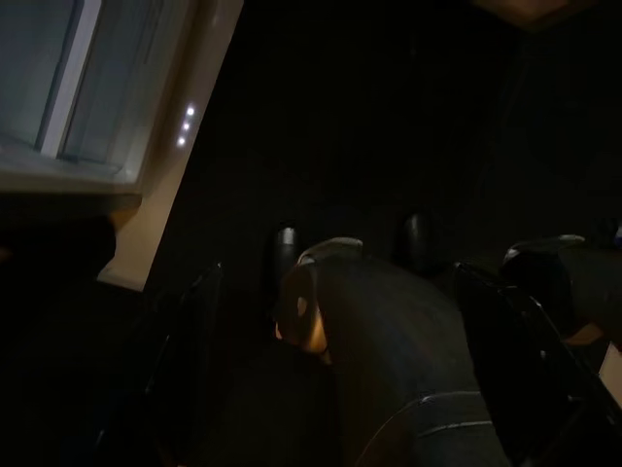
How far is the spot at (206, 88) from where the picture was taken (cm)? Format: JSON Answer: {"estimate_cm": 59.5}
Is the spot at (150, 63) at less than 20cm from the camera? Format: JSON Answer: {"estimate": false}
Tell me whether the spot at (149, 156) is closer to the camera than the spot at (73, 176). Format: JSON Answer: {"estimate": false}
